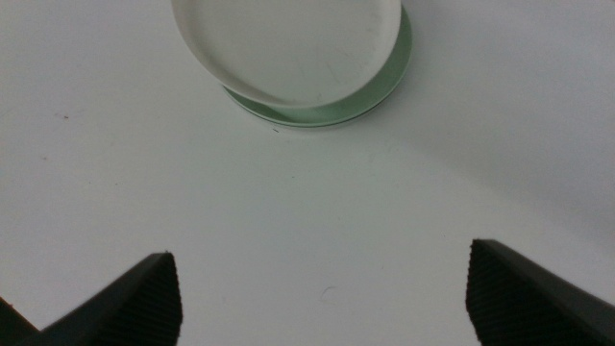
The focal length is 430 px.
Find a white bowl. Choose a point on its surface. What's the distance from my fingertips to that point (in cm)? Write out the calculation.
Where the fingertips would meet: pixel (327, 292), depth ~ 11.9 cm
White bowl: pixel (287, 48), depth ~ 41.2 cm
Ahead = object depth - fingertip depth = 41.2 - 11.9 = 29.3 cm
Right of the fingertips ~ -2.0 cm
Down from the fingertips ~ -15.2 cm
Straight-line distance = sqrt(ahead**2 + right**2 + down**2) = sqrt(29.3**2 + (-2.0)**2 + (-15.2)**2) = 33.1 cm
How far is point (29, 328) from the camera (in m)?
0.316
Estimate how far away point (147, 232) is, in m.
0.346
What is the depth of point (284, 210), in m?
0.352
